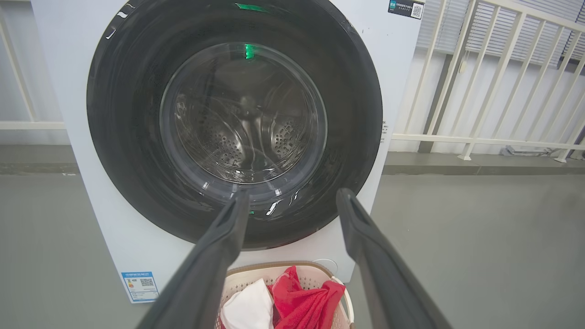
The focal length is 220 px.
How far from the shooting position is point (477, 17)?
3.779ft

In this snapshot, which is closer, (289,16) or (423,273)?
(289,16)

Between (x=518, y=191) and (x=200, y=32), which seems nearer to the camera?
(x=200, y=32)

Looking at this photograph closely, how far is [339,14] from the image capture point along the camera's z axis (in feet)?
1.044

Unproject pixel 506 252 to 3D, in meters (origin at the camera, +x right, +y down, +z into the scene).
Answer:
(0.925, 0.332, 0.925)

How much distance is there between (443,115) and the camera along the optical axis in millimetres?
1395

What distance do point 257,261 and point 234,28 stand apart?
0.480m

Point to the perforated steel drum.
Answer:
(238, 141)

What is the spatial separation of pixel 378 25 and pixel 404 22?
42mm

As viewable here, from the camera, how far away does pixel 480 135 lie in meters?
1.460

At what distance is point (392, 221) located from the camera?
3.298 ft

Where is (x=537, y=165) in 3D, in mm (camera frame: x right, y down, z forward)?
(1732, -76, 1489)

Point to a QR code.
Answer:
(417, 10)

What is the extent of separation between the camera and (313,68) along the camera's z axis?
0.382 m

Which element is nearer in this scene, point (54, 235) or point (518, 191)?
point (54, 235)

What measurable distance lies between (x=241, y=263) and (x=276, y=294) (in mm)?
112

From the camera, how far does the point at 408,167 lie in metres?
1.393

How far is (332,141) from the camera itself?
446mm

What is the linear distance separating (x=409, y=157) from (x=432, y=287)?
3.077ft
